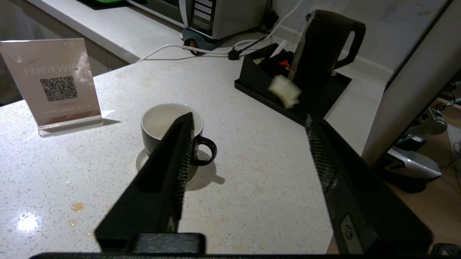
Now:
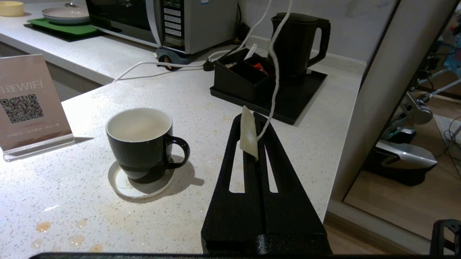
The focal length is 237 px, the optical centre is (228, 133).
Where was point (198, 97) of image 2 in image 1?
[222, 89]
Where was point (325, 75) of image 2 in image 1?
[350, 80]
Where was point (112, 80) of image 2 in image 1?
[138, 59]
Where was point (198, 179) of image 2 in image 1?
[219, 177]
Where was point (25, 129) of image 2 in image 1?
[59, 108]
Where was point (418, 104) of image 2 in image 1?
[434, 114]
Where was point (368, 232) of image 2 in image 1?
hidden
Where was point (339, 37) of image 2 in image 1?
[369, 40]
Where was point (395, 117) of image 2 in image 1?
[410, 125]
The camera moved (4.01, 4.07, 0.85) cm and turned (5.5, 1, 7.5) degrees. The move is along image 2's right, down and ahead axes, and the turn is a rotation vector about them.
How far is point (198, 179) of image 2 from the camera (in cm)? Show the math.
Match in image 1: (219, 177)
Lens distortion: small
Without the rotation = (219, 177) rotated by (-5.5, -1, -7.5) degrees = (222, 202)
Parallax in x = 222 - 198 = 24 px
Pixels from centre = 222 - 228 = -6 px
Depth = (focal length · move right - pixels from centre · move ahead) / parallax = (237 · 4.01 - (-6) · 0.85) / 24 = (950.37 - (-5.1)) / 24 = 955.47 / 24 = 39.8 cm
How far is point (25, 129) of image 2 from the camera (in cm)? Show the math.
Match in image 1: (59, 108)
Lens distortion: small
Without the rotation = (59, 108) rotated by (-5.5, -1, -7.5) degrees = (53, 153)
Parallax in x = 53 - 25 = 28 px
Pixels from centre = 53 - 228 = -175 px
Depth = (focal length · move right - pixels from centre · move ahead) / parallax = (237 · 4.01 - (-175) · 0.85) / 28 = (950.37 - (-148.75)) / 28 = 1099.12 / 28 = 39.3 cm
